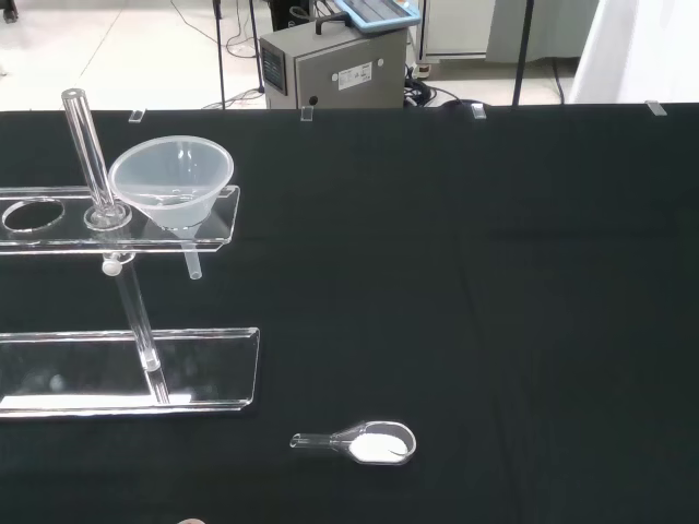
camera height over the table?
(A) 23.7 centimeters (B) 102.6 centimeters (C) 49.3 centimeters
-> C
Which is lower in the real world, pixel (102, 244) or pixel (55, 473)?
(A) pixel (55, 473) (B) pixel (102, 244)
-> A
